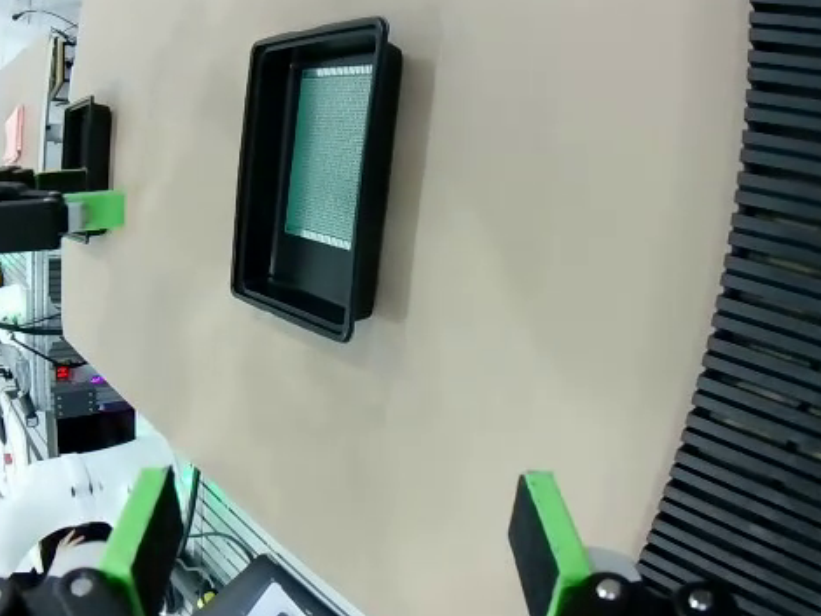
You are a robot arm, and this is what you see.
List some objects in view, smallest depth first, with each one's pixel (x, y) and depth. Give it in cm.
green perforated sheet: [327, 154]; 41.4 cm
black plastic tray: [322, 103]; 41.4 cm
black plastic tray: [88, 123]; 71.7 cm

